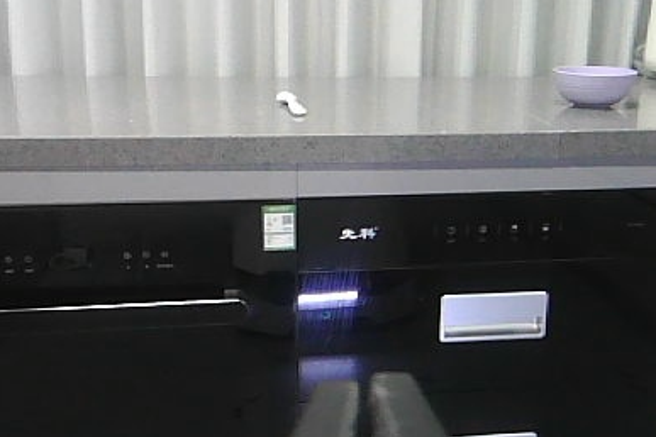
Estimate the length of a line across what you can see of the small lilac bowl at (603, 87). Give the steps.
Physical size ≈ 11.2 cm
Opposite edges: (556, 87), (631, 87)
Apparent size = 631 - 556 = 75 px
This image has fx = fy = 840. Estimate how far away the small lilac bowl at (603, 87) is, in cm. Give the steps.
Distance from the camera = focal length × physical size / apparent size = 840 × 11.2 / 75 = 125.4 cm
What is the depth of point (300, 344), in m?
1.178
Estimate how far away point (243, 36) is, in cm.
169.7
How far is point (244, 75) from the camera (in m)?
1.691
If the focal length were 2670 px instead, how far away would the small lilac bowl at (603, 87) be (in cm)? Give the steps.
Distance from the camera = focal length × physical size / apparent size = 2670 × 11.2 / 75 = 398.7 cm
